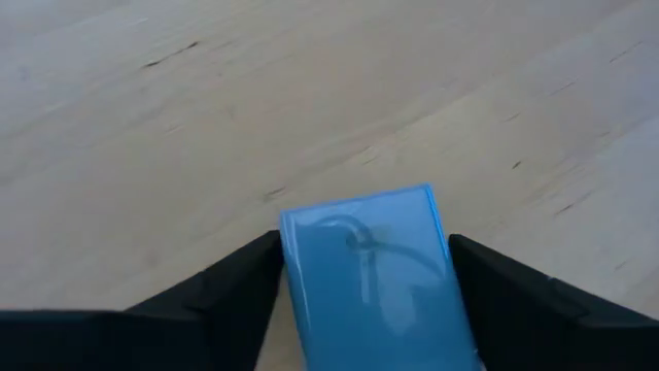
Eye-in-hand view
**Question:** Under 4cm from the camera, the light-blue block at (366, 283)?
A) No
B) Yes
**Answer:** A

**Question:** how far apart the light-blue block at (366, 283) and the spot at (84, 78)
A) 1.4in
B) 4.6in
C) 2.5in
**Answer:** B

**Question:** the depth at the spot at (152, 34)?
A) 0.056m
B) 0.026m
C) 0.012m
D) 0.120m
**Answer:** D

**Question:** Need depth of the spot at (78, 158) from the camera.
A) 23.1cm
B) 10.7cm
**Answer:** B

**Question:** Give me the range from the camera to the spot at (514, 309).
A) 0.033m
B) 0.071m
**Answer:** B

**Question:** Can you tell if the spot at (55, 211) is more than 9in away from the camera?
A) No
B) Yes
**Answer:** A

